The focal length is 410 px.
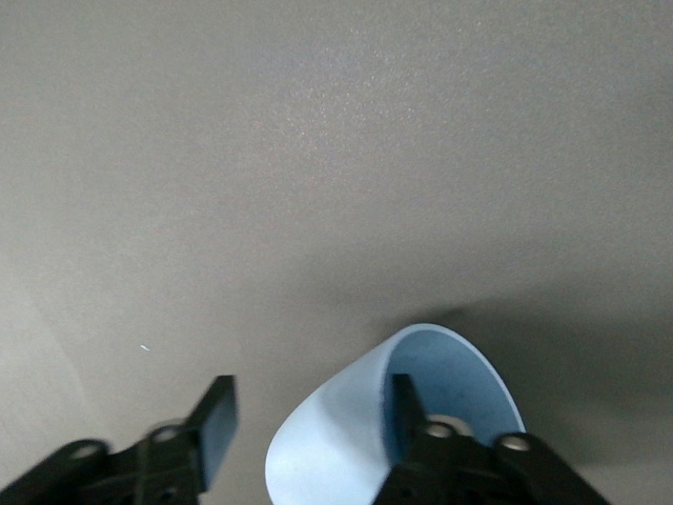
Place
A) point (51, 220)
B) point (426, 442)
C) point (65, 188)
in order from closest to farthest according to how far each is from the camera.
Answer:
1. point (426, 442)
2. point (65, 188)
3. point (51, 220)

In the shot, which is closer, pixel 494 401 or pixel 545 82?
pixel 545 82

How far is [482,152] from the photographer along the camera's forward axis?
5.90 inches

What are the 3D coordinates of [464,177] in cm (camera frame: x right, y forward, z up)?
(4.8, 15.6, 3.1)

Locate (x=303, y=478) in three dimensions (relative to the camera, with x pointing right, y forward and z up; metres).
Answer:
(-0.014, 0.157, -0.086)

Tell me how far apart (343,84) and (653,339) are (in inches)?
5.91

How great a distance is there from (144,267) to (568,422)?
0.856ft

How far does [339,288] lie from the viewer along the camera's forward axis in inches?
7.98

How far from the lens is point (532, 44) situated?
0.432ft

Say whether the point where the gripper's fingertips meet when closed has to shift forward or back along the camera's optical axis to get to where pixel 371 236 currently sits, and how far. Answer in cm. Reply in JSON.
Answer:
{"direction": "forward", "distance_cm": 2.0}

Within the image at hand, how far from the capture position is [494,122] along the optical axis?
14.5cm

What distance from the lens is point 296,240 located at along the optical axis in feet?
0.676

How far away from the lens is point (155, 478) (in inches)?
3.49

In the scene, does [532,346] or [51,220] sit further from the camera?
[51,220]

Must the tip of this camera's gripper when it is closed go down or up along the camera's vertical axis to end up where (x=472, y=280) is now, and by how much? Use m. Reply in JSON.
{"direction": "up", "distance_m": 0.053}

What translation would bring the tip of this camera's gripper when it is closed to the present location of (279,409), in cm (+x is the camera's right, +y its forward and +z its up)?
(-2.8, 9.3, -3.4)

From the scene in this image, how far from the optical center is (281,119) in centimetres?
18.7

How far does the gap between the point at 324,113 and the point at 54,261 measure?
291 millimetres

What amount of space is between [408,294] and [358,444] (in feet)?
0.240

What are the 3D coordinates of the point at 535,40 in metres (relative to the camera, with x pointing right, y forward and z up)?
(0.064, 0.131, 0.070)

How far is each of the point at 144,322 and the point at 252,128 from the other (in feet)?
0.601

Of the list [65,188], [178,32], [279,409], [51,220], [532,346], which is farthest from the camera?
[51,220]

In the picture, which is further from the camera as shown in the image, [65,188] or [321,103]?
[65,188]

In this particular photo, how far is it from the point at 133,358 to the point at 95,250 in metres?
0.091

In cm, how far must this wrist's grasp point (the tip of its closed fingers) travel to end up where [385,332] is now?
5.3

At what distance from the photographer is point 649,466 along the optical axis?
0.516 feet

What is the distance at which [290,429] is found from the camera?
17.5cm
